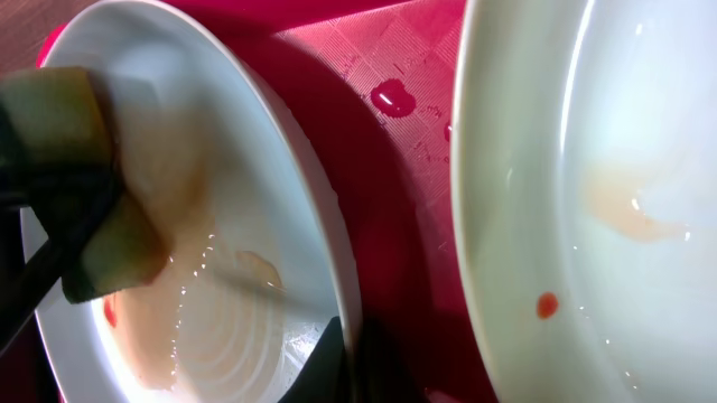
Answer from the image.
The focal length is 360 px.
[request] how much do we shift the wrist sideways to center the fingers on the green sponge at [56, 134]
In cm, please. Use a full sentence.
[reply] I need to move sideways to line up with the green sponge at [56, 134], and the move is 11.0 centimeters to the left.
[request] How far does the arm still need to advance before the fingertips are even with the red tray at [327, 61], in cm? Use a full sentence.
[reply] In the gripper's forward direction, the gap from the tips to the red tray at [327, 61] measures 3.3 centimeters.
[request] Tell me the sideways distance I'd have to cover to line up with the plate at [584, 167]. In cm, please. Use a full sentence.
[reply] Measured left/right from the fingertips, the plate at [584, 167] sits 4.3 centimeters to the right.
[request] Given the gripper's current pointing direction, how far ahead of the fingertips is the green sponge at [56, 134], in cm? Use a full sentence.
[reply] Looking down the gripper's axis, the fingertips are behind the green sponge at [56, 134] by 5.8 centimeters.
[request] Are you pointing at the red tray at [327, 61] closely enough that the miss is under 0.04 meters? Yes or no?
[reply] No
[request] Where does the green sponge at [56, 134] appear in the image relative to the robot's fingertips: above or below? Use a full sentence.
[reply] In the image, the green sponge at [56, 134] is above the robot's fingertips.
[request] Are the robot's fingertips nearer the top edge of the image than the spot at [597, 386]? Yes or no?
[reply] Yes.
